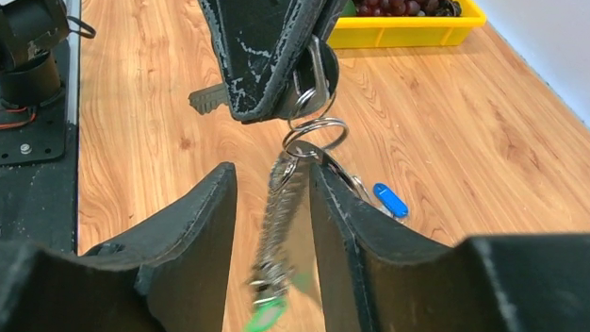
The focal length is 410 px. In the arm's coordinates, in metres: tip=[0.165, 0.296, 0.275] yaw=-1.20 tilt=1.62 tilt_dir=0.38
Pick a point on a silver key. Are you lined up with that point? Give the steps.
Silver key: at (206, 99)
Going straight down, the gripper lands at: (261, 173)
Offset right in the picture: about -0.022 m
Offset up in the picture: about 0.011 m
Picture right, in the arm's axes = (cos(yaw), sin(yaw)) = (cos(-1.20), sin(-1.20)) = (0.362, -0.932)
Picture up, in the arm's axes = (-sin(yaw), cos(yaw)) = (0.932, 0.362)
Move = offset right * picture right + offset up * picture up = -0.022 * (0.362, -0.932) + 0.011 * (0.932, 0.362) = (0.002, 0.024) m
Target = tip + move = (0.165, 0.296) + (0.002, 0.024) = (0.167, 0.320) m
Distance to move = sqrt(0.002^2 + 0.024^2) = 0.024 m
Lined up (within 0.02 m)? 0.024 >= 0.02, so no
